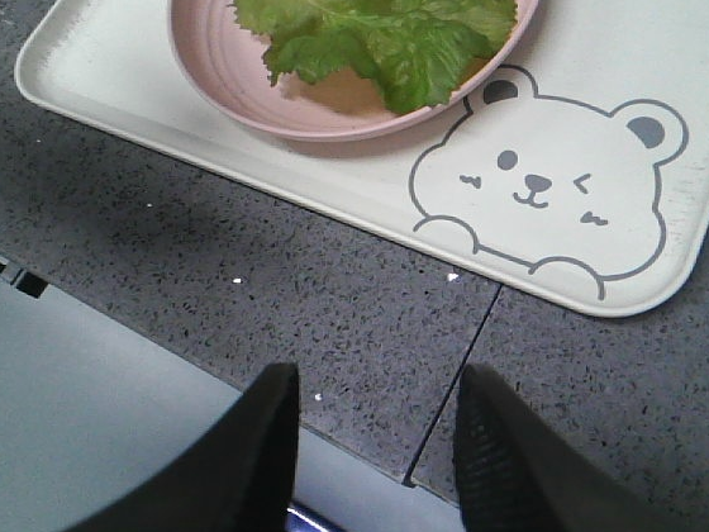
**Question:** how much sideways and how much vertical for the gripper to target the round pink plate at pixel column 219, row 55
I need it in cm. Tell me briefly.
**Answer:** Move the gripper 8.6 cm to the left and 4.8 cm up.

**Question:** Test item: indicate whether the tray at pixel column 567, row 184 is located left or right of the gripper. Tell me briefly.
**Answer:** Should be right.

